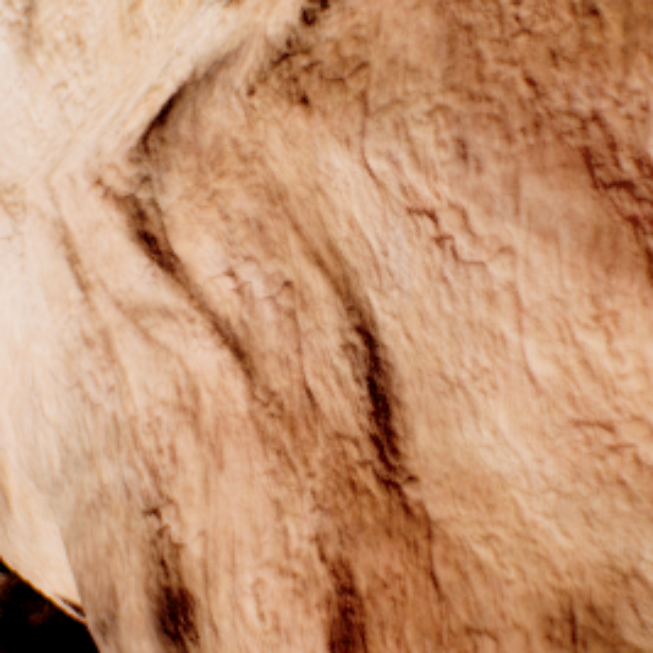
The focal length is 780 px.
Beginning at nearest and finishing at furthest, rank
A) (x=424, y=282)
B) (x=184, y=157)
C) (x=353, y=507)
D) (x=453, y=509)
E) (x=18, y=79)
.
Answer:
(x=424, y=282) → (x=453, y=509) → (x=353, y=507) → (x=184, y=157) → (x=18, y=79)

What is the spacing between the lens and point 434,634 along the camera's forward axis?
310cm

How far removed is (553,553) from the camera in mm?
2866

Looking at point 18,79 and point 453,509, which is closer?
point 453,509

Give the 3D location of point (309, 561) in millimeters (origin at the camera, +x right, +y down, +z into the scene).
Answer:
(-75, 989, 3354)

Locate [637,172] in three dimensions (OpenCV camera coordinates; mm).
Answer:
(984, -493, 2478)

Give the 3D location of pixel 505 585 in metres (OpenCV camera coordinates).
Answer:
(0.67, 0.97, 3.00)

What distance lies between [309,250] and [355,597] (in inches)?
56.1

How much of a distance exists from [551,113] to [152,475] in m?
2.50

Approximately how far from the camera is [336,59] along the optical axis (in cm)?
302

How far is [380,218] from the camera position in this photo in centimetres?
286

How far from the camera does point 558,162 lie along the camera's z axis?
8.35ft

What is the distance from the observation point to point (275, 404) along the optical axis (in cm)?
340

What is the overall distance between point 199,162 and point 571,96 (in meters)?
1.60

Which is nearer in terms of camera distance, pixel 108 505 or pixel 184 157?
pixel 184 157

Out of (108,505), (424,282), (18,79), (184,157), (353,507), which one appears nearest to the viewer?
(424,282)

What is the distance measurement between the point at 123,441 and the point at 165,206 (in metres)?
1.27

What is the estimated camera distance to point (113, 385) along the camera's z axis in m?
4.05

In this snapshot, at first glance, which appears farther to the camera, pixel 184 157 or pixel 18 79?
pixel 18 79

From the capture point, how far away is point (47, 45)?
17.4ft

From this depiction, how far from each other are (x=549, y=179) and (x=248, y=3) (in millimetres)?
1769

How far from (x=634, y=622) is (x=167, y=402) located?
2192mm

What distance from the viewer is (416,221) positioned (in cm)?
276
